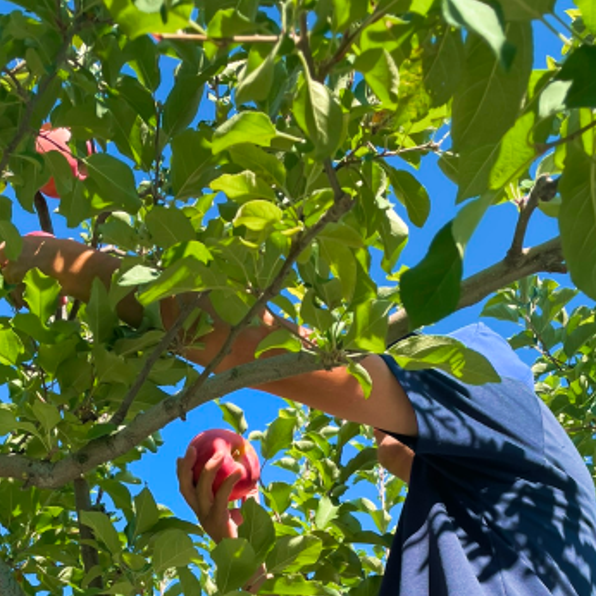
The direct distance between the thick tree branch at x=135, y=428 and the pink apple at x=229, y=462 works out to 258 mm.
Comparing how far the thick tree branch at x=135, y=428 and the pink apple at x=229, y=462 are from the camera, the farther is the pink apple.
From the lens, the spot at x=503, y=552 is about 1174 mm away.
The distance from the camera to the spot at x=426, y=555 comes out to 1202 mm.
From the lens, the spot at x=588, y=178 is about 821 mm away.
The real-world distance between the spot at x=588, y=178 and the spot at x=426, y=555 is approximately 496 mm.
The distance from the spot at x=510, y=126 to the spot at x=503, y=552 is 502 mm.
